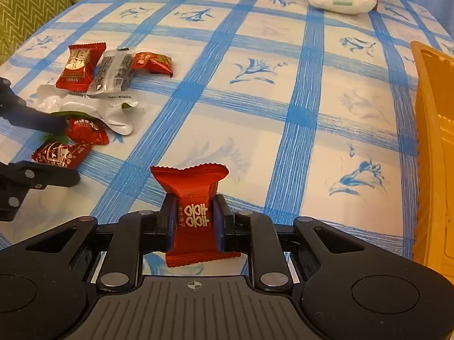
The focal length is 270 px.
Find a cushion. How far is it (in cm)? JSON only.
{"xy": [17, 10], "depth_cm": 88.9}
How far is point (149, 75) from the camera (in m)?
0.30
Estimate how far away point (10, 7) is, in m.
0.86
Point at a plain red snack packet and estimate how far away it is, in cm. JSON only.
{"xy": [193, 185], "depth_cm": 14.4}
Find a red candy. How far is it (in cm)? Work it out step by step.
Position in the image: (82, 131)
Opposite edges: (86, 143), (88, 119)
Size in pixels = sqrt((88 - 86)**2 + (143 - 119)**2) = 24 px
Actual size ~ 2.2 cm
Depth = focal length * actual size / size in pixels = 270 * 2.2 / 24 = 24.8 cm
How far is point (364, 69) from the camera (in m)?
0.28
